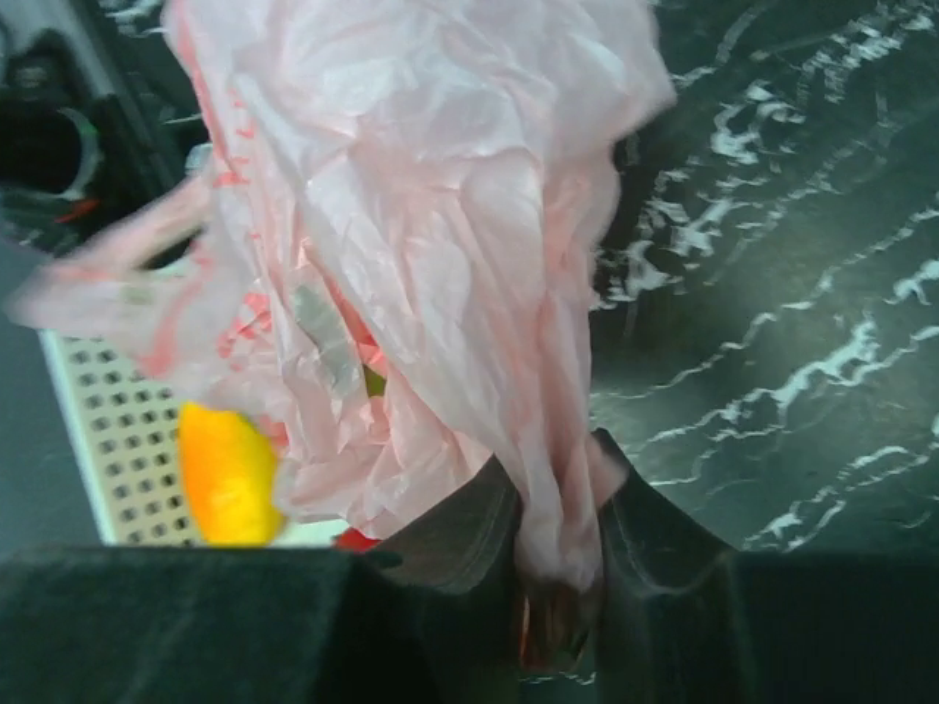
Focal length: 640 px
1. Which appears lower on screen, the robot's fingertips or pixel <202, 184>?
The robot's fingertips are lower in the photo.
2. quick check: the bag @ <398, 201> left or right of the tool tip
Easy: left.
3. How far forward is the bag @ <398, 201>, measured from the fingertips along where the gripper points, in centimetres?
The bag @ <398, 201>: 3.0 cm.
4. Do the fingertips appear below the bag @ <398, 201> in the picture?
Yes.
